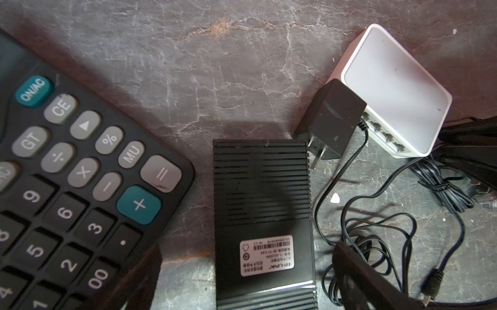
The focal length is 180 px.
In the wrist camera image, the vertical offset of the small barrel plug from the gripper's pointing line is 0.087 metres down.
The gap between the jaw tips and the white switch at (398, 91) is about 0.175 metres.
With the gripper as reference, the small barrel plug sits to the right.
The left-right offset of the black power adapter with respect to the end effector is 0.067 metres right.
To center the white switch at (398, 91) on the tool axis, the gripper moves 0.132 metres right and 0.065 metres up.
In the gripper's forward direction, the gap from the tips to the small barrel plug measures 0.031 metres.
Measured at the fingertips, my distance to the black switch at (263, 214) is 0.027 metres.
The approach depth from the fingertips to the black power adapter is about 0.065 metres.
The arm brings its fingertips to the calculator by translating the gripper 0.100 metres left, 0.027 metres up and 0.020 metres forward.
